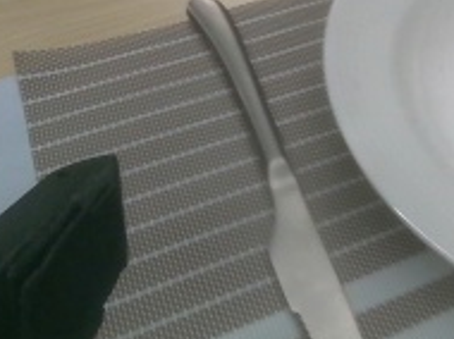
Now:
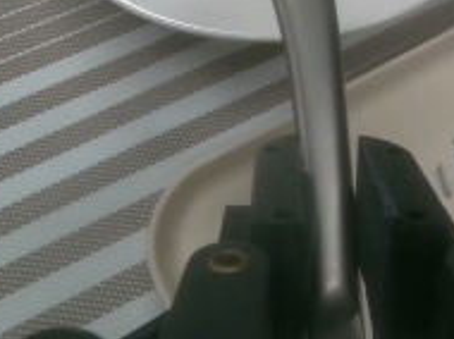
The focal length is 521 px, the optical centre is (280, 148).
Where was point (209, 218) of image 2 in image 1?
out of view
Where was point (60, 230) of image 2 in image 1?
out of view
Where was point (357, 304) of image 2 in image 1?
on the gripper
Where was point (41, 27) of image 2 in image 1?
[298, 243]
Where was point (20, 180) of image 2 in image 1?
out of view
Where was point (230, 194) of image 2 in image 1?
out of view
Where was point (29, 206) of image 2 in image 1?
out of view
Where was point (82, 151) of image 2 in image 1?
out of view
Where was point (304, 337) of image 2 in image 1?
on the gripper
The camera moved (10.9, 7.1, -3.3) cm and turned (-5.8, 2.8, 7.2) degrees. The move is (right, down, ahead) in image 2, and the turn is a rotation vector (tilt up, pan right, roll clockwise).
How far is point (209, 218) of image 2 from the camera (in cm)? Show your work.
Same point in image 1: out of view, so can't triangulate
Estimated depth: about 19.3 cm
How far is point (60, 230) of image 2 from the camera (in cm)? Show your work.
Same point in image 1: out of view, so can't triangulate
Estimated depth: about 19.4 cm
